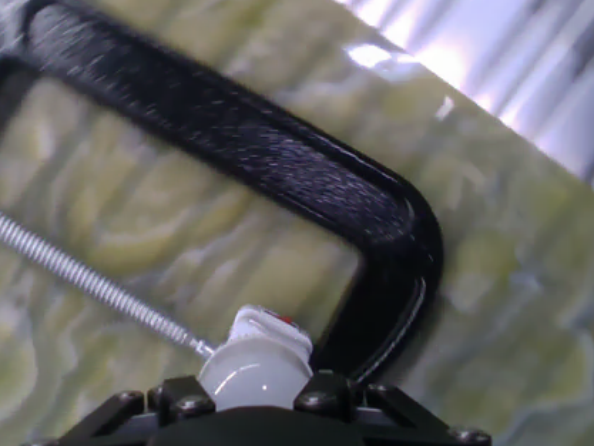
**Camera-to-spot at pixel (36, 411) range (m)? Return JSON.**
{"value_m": 0.341}

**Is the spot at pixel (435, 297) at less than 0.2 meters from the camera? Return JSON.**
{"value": false}

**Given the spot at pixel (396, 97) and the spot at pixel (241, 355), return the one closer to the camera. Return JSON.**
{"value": "spot at pixel (241, 355)"}

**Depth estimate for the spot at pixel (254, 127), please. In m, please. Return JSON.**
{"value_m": 0.333}

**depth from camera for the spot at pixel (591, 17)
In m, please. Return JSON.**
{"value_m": 0.353}

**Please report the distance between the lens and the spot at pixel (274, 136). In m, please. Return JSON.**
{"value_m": 0.333}

